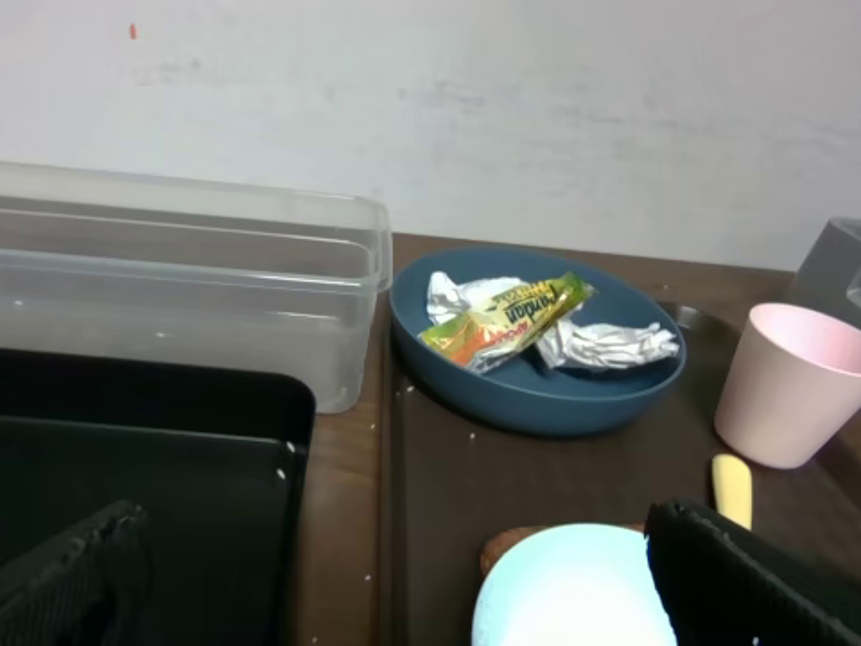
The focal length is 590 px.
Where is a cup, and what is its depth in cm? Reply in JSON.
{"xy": [813, 366], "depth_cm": 31.5}
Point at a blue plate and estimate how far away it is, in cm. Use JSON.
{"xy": [526, 397], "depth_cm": 33.7}
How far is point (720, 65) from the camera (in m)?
0.545
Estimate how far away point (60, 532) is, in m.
0.270
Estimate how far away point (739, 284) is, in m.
0.604
